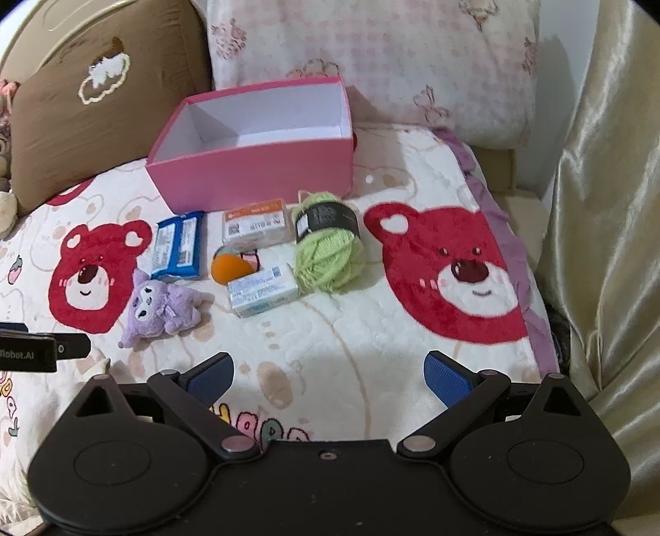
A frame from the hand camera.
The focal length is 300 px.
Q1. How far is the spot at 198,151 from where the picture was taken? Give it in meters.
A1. 0.511 m

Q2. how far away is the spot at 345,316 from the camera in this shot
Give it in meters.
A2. 0.341 m

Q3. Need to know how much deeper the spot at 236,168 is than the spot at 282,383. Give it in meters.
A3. 0.059 m

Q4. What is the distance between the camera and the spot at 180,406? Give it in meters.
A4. 0.067 m

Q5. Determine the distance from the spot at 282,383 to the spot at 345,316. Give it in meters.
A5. 0.101 m

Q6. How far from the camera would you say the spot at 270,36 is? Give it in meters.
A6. 0.377 m

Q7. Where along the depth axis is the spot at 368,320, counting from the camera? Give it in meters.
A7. 0.337 m

